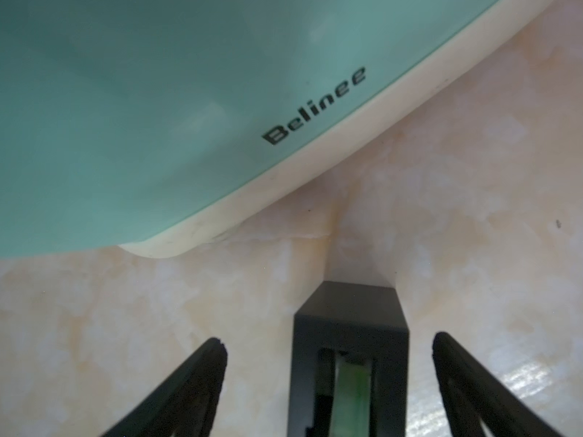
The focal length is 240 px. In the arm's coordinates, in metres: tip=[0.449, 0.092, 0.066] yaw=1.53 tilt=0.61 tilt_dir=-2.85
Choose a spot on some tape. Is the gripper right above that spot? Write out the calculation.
Tape: at (350, 325)
Where the gripper would land: (329, 350)
Error right in the image ~ 0.009 m
Error up in the image ~ 0.010 m
Image right, in the arm's axes = (cos(yaw), sin(yaw)) = (cos(1.53), sin(1.53)) = (0.041, 0.999)
Image up, in the arm's axes = (-sin(yaw), cos(yaw)) = (-0.999, 0.041)
Move = error right * image right + error up * image up = 0.009 * (0.041, 0.999) + 0.010 * (-0.999, 0.041) = (-0.010, 0.009) m
Goal = tip + move = (0.449, 0.092) + (-0.010, 0.009) = (0.439, 0.101) m
Distance to move = sqrt((-0.010)**2 + 0.009**2) = 0.013 m
Lined up (within 0.02 m)? 0.013 < 0.02, so yes
